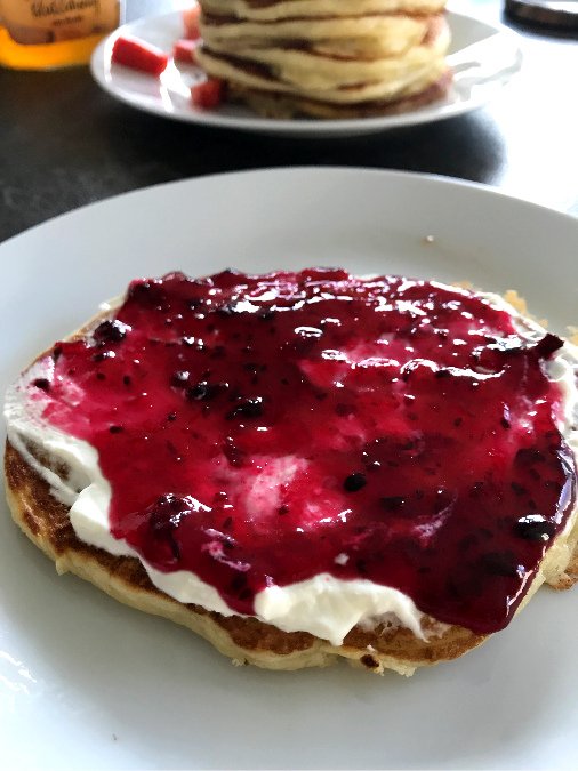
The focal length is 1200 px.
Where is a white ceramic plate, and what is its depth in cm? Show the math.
Position in the image: (174, 87)
Opposite edges: (102, 83), (516, 70)
Apparent size = √((516 − 102)² + (83 − 70)²) = 414 px
True size ≈ 20.2 cm
Depth = focal length × true size / apparent size = 1200 × 20.2 / 414 = 58.6 cm
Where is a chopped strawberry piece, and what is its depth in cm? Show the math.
Position in the image: (138, 55)
Opposite edges: (112, 47), (166, 64)
Apparent size = √((166 − 112)² + (64 − 47)²) = 57 px
True size ≈ 2.8 cm
Depth = focal length × true size / apparent size = 1200 × 2.8 / 57 = 58.9 cm
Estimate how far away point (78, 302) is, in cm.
46.1
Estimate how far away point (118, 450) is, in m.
0.38
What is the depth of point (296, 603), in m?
0.36
